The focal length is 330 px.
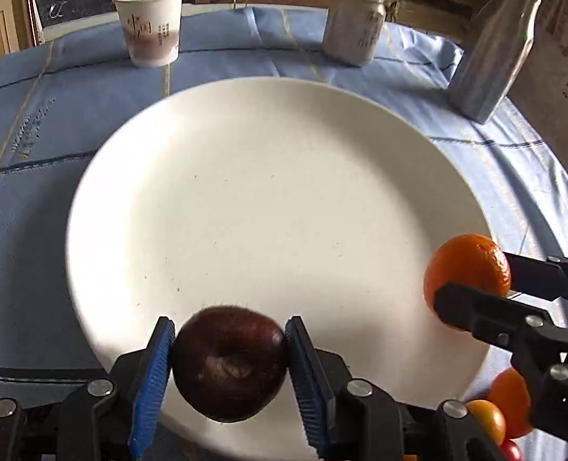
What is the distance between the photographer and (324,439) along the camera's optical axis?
2.62 inches

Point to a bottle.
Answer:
[496, 54]

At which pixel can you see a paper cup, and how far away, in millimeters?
(151,24), 252 millimeters

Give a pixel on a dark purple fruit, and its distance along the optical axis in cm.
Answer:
(228, 364), 9.9 cm

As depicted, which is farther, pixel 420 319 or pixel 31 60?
pixel 31 60

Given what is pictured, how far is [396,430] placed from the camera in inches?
2.47

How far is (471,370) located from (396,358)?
0.043 metres

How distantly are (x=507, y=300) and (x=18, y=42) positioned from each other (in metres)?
1.240

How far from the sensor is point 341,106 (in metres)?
0.248

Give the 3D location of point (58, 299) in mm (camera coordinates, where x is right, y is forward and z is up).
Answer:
(-127, 152, -39)

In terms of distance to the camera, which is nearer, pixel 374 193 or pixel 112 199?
pixel 112 199

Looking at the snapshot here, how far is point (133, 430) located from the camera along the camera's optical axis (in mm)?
59

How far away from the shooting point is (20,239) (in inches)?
6.53

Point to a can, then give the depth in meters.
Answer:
(354,24), 0.309 meters

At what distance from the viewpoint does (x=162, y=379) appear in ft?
0.298

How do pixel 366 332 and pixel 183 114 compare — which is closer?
pixel 366 332

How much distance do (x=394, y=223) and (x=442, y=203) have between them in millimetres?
43

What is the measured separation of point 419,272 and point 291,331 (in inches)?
4.82

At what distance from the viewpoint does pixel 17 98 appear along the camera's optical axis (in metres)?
0.247

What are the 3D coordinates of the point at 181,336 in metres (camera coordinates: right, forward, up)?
(-0.034, 0.103, -0.036)

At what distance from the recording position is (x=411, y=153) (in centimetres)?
23.6

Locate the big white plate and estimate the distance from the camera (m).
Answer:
[266, 193], 0.209 m
